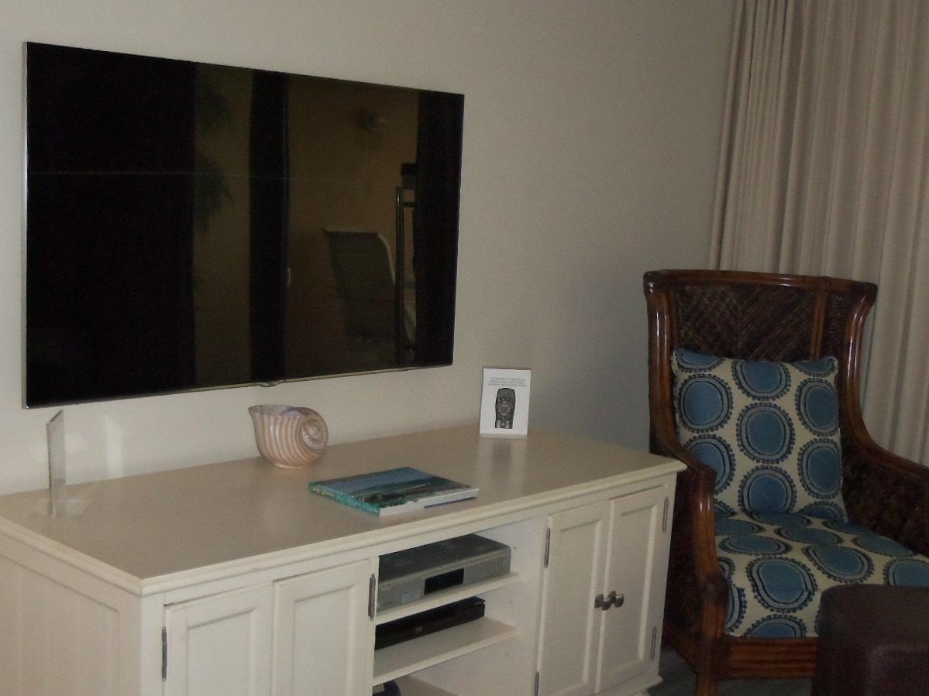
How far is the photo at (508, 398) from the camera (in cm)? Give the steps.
Edge pixels: (505, 368), (505, 435)
Physical size ≈ 18.1 cm
Size in the image = 435 - 368 = 67 px
Focal length ≈ 1280 px
Depth = focal length × physical size / size in the image = 1280 × 18.1 / 67 = 345.8 cm
